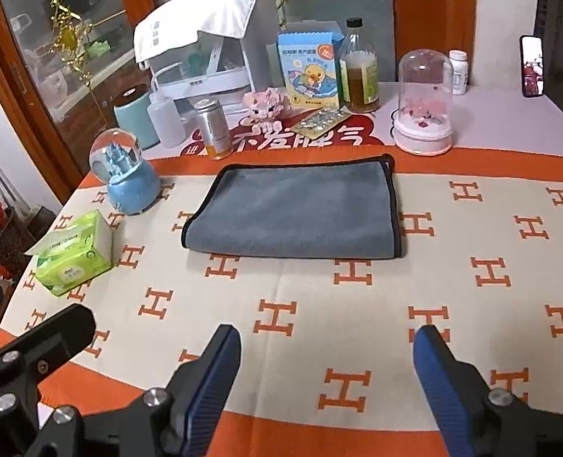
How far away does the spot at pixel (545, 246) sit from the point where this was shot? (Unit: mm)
348 mm

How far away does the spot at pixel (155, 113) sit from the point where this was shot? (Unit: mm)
653 mm

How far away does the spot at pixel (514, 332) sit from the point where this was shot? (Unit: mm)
291 mm

